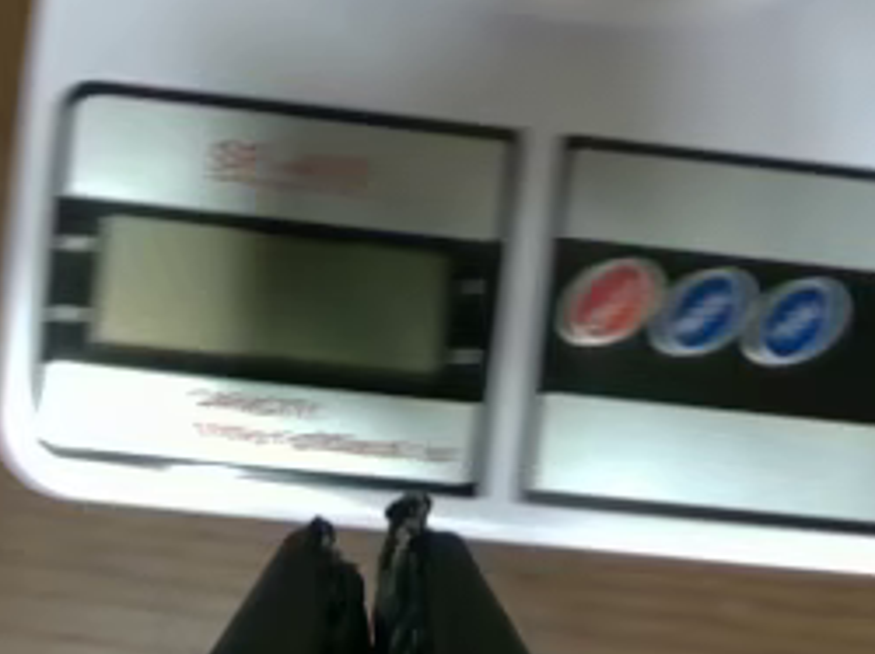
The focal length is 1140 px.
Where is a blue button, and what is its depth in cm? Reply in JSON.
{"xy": [799, 323], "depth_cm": 17.2}
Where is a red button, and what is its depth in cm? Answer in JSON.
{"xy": [614, 299], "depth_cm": 17.1}
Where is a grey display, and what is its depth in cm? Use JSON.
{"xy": [208, 288], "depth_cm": 16.7}
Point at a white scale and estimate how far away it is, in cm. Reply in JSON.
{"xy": [526, 113], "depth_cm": 16.9}
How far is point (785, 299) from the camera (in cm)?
17.2
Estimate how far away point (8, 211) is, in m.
0.184
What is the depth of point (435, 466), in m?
0.170
